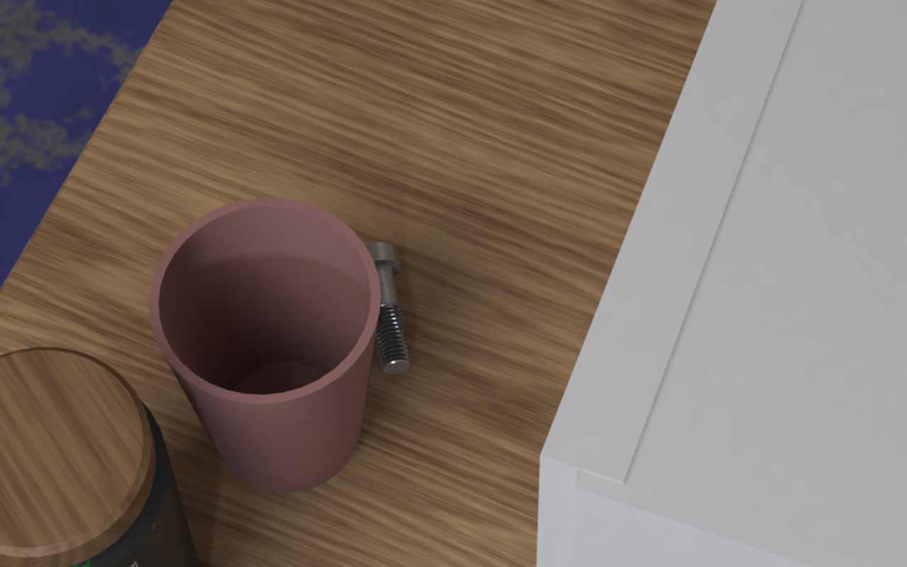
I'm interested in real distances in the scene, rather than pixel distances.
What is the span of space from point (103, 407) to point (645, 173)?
25.3 cm

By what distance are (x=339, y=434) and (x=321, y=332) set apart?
0.143 feet

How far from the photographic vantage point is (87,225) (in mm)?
893

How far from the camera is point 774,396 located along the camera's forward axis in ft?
1.500

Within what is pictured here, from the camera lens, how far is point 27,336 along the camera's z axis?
2.866 feet

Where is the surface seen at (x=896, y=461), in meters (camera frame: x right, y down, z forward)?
(0.078, 0.031, 0.451)

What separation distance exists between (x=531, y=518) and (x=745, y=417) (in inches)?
15.30

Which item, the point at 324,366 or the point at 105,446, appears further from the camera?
the point at 324,366

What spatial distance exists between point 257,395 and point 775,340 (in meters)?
0.320

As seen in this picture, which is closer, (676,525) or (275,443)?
(676,525)

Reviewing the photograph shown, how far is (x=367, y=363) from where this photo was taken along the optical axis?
30.96 inches

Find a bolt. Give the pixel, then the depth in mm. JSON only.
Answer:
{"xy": [389, 310], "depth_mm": 862}

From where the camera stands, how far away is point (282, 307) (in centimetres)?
83.6

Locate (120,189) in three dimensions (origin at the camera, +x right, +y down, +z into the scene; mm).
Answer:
(-117, -33, 900)

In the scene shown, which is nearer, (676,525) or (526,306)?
(676,525)

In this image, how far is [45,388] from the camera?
72.7 centimetres

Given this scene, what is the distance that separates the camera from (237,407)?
0.764 metres

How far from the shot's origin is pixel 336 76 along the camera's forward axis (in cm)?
92.0
